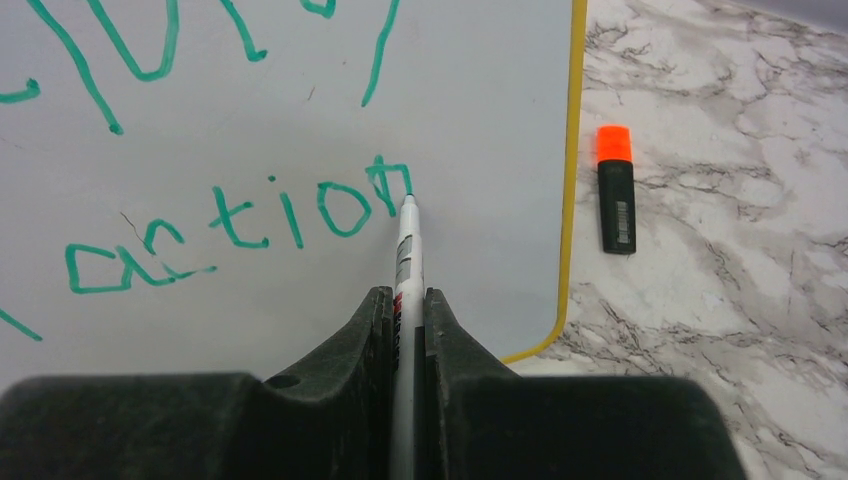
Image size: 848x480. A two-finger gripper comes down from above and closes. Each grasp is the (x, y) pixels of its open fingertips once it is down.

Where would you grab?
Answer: [[583, 186], [640, 193]]

